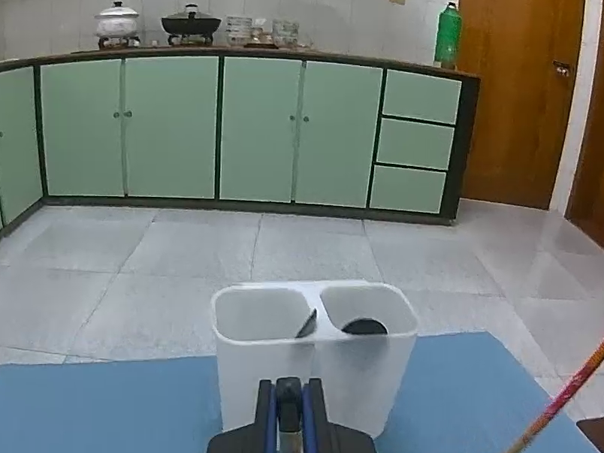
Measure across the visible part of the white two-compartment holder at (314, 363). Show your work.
True size ≈ 14.1 cm
Edges: (215, 350), (409, 360)
Size in pixels = √((409 - 215)² + (360 - 350)²) = 194 px
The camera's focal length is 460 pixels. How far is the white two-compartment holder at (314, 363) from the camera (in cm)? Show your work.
Depth = focal length × true size / size in pixels = 460 × 14.1 / 194 = 33.4 cm
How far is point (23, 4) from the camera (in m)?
2.09
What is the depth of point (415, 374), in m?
0.46
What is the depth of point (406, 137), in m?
2.02
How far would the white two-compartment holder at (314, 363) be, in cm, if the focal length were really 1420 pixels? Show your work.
Depth = focal length × true size / size in pixels = 1420 × 14.1 / 194 = 103.2 cm
